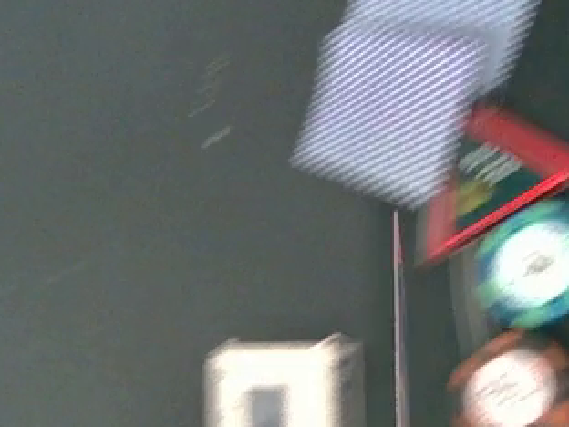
depth gap the spot at pixel (x=352, y=75) vs the spot at pixel (x=422, y=367): 1.7 inches.
est. distance the spot at pixel (x=427, y=225) to the spot at pixel (x=352, y=75): 3.1 inches.
farther object (the spot at pixel (x=20, y=123) | the spot at pixel (x=498, y=316)): The spot at pixel (x=20, y=123).
